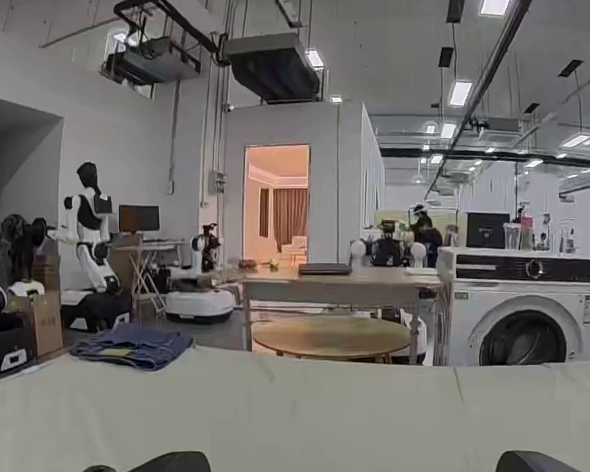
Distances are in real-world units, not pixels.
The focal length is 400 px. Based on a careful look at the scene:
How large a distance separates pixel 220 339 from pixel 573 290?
2.75 meters

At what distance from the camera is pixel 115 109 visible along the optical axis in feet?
17.34

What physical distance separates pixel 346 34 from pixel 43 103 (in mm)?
6016

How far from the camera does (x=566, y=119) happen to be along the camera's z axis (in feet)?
23.77

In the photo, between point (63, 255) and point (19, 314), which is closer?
point (19, 314)

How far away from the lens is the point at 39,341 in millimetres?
2532

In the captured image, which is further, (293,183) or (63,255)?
(293,183)

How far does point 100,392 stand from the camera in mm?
714

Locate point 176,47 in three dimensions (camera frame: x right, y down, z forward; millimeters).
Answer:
(-1759, -2741, 5337)

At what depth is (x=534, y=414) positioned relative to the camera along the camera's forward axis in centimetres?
59.6

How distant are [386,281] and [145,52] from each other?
5.18m

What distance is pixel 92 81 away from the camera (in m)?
4.84

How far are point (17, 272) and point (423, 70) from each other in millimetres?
8696

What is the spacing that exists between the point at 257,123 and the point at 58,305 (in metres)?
4.75

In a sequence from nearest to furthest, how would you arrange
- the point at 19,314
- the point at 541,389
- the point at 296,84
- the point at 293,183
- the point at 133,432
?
the point at 133,432, the point at 541,389, the point at 19,314, the point at 296,84, the point at 293,183

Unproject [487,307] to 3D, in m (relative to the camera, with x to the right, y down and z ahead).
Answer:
(0.671, 0.242, 1.274)

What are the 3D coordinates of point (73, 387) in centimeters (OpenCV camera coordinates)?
(-47.4, 30.0, 72.5)

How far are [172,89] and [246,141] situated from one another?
1.53m

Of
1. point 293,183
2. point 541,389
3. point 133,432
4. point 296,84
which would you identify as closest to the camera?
point 133,432

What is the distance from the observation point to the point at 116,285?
3555 mm

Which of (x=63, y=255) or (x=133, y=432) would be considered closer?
(x=133, y=432)

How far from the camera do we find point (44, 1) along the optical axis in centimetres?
543.0

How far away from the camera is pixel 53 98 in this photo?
4239mm
